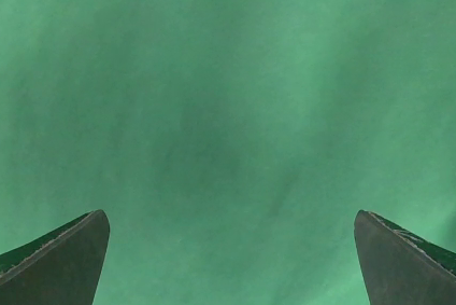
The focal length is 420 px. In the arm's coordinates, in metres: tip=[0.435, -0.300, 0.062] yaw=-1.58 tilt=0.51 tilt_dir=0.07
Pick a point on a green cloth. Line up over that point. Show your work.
Green cloth: at (231, 69)
Going straight down, the gripper lands at: (224, 173)
Gap right in the image ≈ 0.003 m
Gap up in the image ≈ 0.046 m
Image right, in the arm's axes = (cos(yaw), sin(yaw)) = (cos(-1.58), sin(-1.58)) = (-0.009, -1.000)
Image up, in the arm's axes = (-sin(yaw), cos(yaw)) = (1.000, -0.009)
Move = gap right * image right + gap up * image up = 0.003 * (-0.009, -1.000) + 0.046 * (1.000, -0.009) = (0.046, -0.003) m
Goal = tip + move = (0.435, -0.300) + (0.046, -0.003) = (0.481, -0.303) m
Length of the move = sqrt(0.046^2 + (-0.003)^2) = 0.046 m
Lined up already (within 0.02 m)? 0.046 >= 0.02, so no
